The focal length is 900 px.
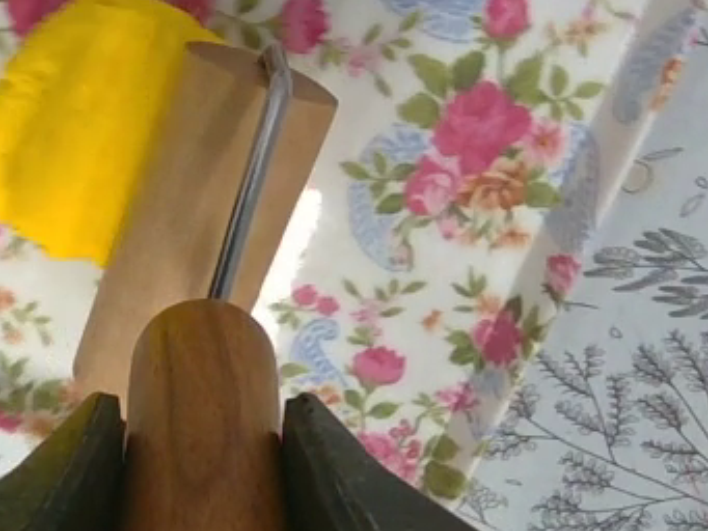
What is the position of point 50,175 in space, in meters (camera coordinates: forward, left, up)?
(0.236, 0.083, 0.025)

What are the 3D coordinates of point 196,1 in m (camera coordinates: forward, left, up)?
(0.246, 0.044, 0.073)

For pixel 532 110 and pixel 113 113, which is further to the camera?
pixel 532 110

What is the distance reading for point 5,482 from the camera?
98 millimetres

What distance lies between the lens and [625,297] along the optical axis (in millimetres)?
285

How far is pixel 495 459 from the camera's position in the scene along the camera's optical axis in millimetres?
305

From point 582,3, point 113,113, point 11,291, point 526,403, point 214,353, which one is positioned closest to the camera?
point 214,353

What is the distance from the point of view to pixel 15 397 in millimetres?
284

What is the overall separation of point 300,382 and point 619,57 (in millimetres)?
132

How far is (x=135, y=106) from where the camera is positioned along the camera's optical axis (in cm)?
23.0

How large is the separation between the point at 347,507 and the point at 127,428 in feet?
0.180

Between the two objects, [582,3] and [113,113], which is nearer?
[113,113]

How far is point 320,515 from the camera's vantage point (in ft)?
0.322

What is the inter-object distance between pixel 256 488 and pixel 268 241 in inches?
4.28

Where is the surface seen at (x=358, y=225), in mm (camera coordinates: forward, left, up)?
(271, 0, 12)

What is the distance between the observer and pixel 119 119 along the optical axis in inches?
9.08

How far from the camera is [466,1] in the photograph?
249 mm

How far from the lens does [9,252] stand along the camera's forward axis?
26.9 centimetres

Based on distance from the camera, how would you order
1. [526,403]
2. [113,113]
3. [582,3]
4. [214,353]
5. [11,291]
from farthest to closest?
1. [526,403]
2. [11,291]
3. [582,3]
4. [113,113]
5. [214,353]

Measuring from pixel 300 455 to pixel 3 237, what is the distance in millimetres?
186

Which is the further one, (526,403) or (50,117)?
(526,403)

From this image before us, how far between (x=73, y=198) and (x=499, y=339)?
13.4cm

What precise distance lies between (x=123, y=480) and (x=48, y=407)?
0.570 feet
